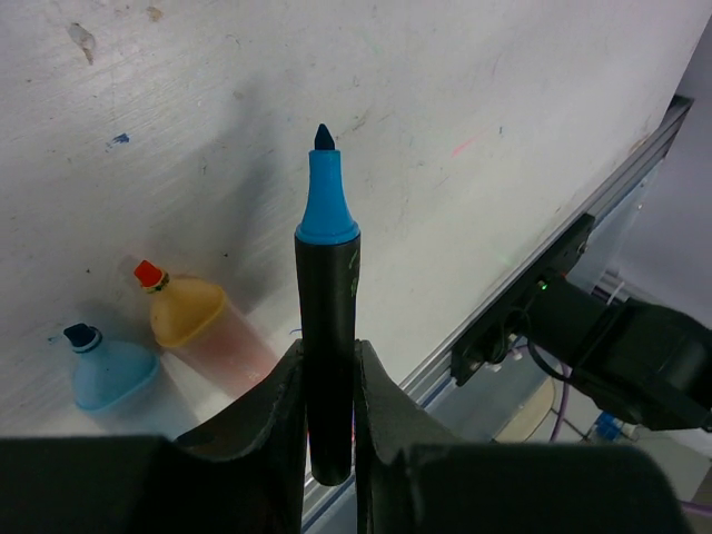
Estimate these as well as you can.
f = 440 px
| the red cap L-R distance from jaws | left: 4.7 cm |
| the blue highlighter at pixel (327, 238) distance (gripper tips) | 5.6 cm |
